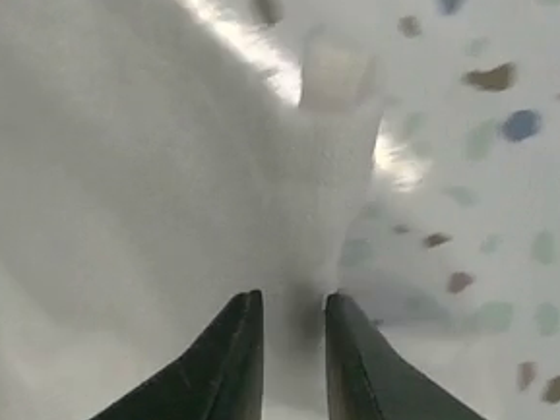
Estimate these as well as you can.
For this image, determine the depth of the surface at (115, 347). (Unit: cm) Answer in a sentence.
It's about 26.0cm away.
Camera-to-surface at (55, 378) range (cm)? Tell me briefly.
25.7cm.
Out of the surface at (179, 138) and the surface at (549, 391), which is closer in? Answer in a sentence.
The surface at (179, 138) is in front.
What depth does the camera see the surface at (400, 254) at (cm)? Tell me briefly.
Looks like 28.3cm.
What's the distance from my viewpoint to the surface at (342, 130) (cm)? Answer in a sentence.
The camera is 26.5cm from the surface at (342, 130).
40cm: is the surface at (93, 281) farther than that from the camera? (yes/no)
no
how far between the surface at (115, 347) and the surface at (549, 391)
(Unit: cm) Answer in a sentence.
They're about 17.9cm apart.
